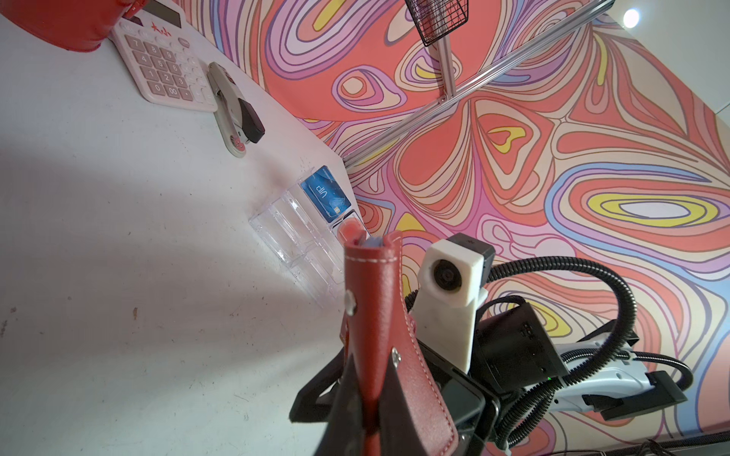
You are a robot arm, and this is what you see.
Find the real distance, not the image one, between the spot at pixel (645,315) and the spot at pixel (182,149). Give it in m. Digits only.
1.002
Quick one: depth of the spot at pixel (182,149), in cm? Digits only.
33.8
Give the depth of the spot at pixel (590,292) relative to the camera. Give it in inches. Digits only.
26.0
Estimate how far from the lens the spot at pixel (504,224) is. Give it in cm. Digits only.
76.9
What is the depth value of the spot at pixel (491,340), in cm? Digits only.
21.6
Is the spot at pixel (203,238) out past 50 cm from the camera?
nope
